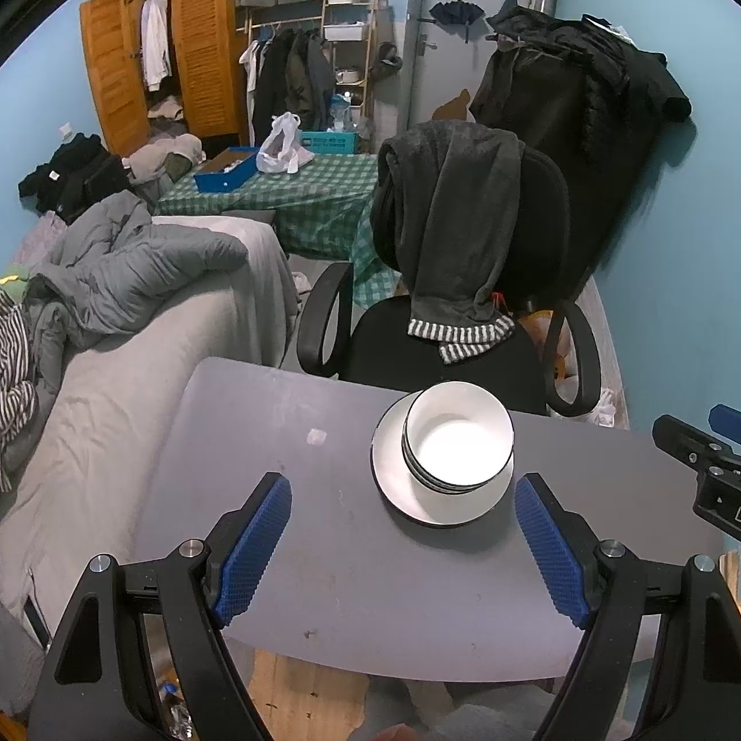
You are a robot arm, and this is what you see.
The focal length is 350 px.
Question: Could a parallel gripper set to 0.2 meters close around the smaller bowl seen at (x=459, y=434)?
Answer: Yes.

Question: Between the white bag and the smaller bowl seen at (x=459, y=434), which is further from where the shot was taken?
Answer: The white bag.

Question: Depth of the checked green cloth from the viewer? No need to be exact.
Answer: About 1.3 meters.

